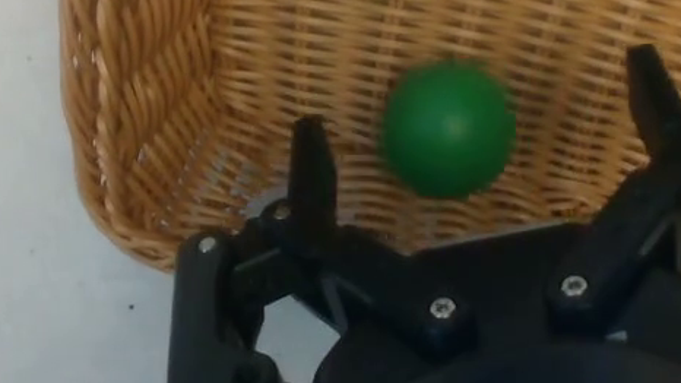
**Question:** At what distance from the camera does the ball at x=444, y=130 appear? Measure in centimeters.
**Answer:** I'd say 28 centimeters.

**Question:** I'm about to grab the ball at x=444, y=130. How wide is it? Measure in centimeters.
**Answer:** It measures about 4 centimeters.

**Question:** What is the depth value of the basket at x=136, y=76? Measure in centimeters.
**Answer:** The depth is 27 centimeters.

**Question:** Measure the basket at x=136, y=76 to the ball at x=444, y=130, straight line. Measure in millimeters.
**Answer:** I get 96 millimeters.

